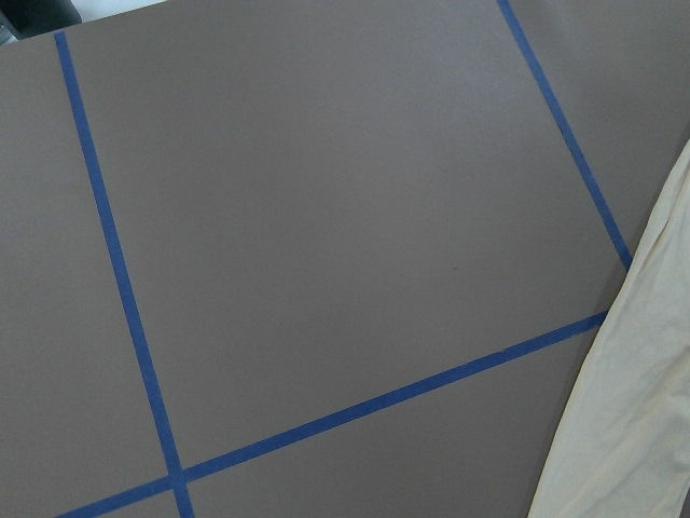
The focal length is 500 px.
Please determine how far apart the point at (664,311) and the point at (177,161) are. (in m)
0.427 m
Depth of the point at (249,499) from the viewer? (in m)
0.371 m
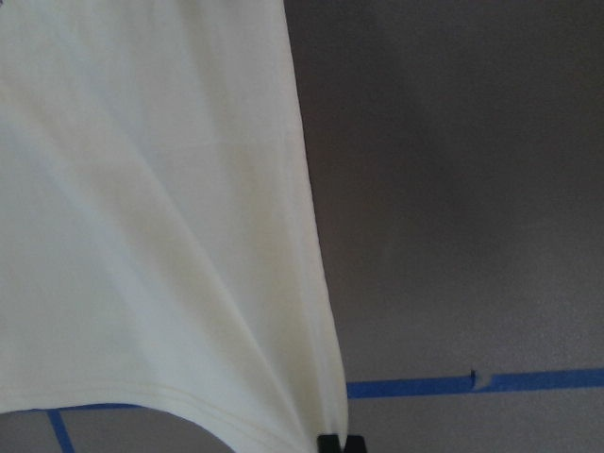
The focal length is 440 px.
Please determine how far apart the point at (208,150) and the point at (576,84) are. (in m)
0.163 m
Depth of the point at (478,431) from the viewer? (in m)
0.230 m
